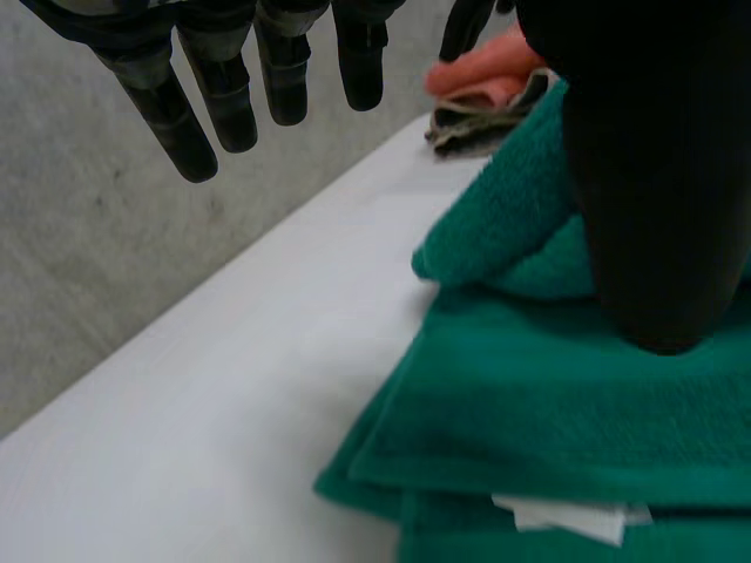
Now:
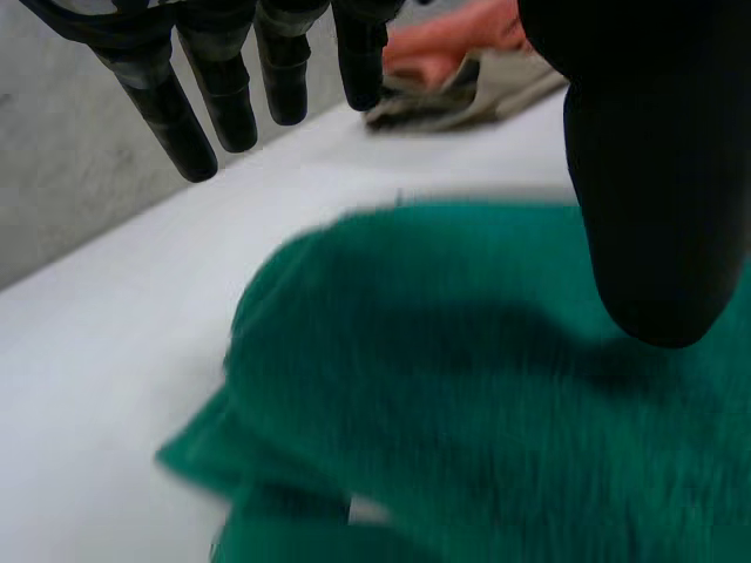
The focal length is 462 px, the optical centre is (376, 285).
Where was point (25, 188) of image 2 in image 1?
[138, 248]
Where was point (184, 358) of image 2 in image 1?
[314, 393]
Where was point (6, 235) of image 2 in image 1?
[126, 291]
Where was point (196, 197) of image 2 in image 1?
[279, 238]
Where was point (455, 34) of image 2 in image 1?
[518, 55]
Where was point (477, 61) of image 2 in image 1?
[544, 80]
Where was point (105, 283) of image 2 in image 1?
[218, 327]
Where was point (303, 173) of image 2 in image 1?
[380, 204]
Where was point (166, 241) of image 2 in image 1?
[265, 282]
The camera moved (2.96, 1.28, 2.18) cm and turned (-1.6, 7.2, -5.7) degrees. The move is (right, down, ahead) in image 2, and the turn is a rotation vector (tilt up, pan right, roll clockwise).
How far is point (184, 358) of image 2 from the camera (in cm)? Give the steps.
In image 1: (314, 393)
Lens distortion: small
Corrected for the turn = (314, 393) rotated by (1.6, -7.2, 5.7) degrees = (244, 372)
Disparity in x = 244 - 184 = 60 px
Pixels from centre = 244 - 376 = -132 px
Depth = (focal length * move right - pixels from centre * move ahead) / disparity = (462 * 2.96 - (-132) * 2.18) / 60 = (1367.52 - (-287.76)) / 60 = 1655.28 / 60 = 27.6 cm
